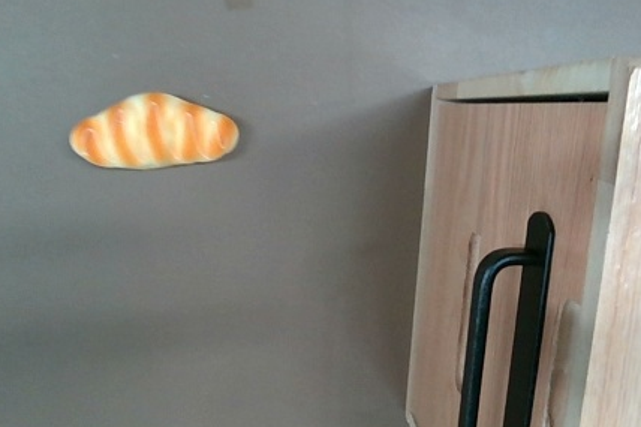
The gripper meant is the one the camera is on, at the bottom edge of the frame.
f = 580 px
the handle seen at [533, 256] offset from fingertips:
0.100 meters right / 0.017 meters up / 0.147 meters forward
the striped orange bread roll seen at [150, 129] left-right offset from the fingertips:
0.169 meters left
forward gap from the jaw tips along the approach axis to the striped orange bread roll seen at [150, 129]:
0.339 meters
